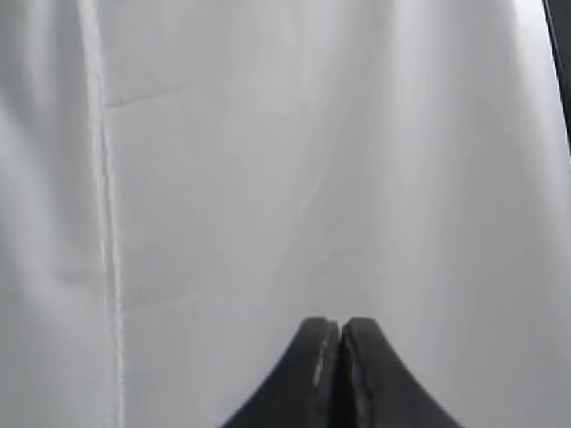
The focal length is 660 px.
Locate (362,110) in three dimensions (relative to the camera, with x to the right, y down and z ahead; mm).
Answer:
(94, -126, 799)

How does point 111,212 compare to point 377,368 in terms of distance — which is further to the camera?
point 111,212

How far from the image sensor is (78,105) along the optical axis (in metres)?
0.789

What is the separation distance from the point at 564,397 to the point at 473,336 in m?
0.136

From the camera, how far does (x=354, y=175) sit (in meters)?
0.799

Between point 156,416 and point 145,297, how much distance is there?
145 mm

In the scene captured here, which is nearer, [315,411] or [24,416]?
[315,411]

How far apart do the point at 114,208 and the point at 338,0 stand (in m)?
0.365

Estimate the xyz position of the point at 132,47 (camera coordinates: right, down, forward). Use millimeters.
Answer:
(-180, -196, 796)

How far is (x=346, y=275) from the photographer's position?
2.627 feet

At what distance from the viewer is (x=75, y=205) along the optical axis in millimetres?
787

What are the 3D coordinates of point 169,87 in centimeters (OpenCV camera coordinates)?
(-13.7, -14.9, 79.5)

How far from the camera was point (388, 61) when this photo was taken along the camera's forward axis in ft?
2.612

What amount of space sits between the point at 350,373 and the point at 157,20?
2.499ft

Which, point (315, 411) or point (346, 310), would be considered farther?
point (346, 310)

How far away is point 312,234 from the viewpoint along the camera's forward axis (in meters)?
0.800

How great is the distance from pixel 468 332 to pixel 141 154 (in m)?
0.450

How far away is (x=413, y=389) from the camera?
8.8cm

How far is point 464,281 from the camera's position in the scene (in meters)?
0.803

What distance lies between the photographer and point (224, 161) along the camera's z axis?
79.5cm

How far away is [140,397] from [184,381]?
5.5cm
